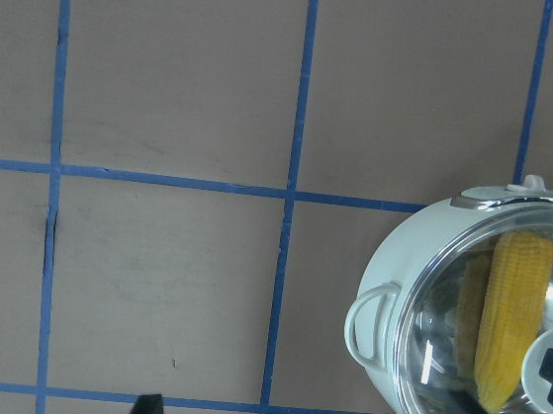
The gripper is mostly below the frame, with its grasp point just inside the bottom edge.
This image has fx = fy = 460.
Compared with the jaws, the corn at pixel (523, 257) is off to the right.
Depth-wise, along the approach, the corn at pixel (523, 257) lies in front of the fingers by 25cm.
